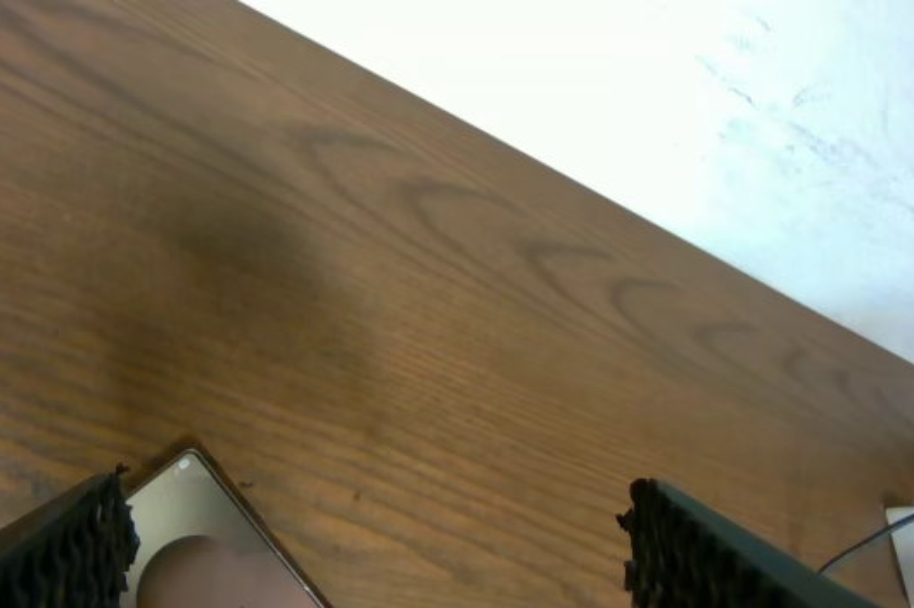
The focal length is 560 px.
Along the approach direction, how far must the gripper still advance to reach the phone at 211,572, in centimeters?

11.1 cm.

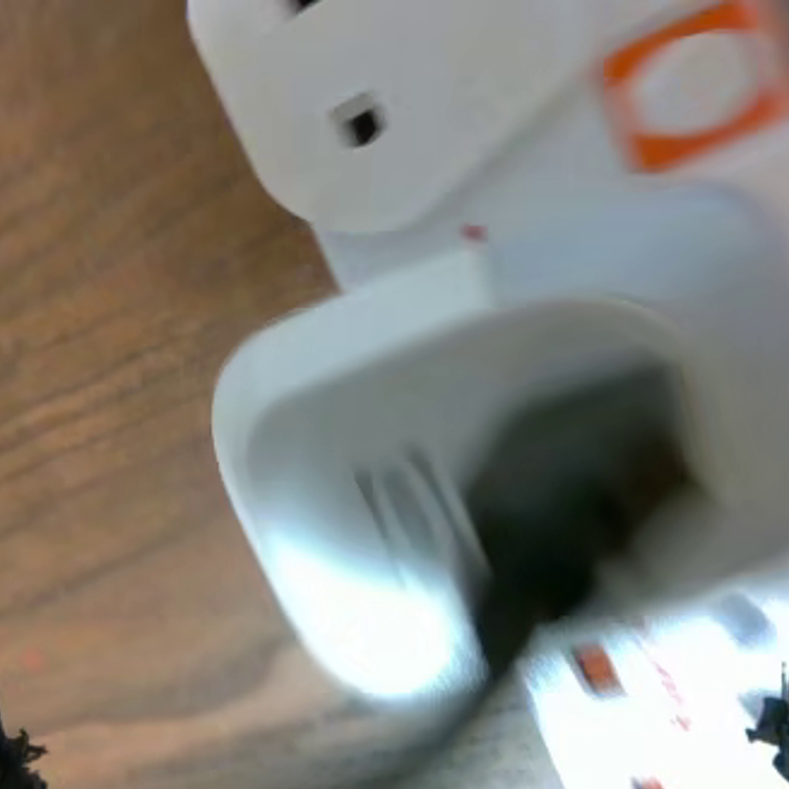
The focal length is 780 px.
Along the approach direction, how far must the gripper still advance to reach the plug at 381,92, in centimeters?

4.0 cm.

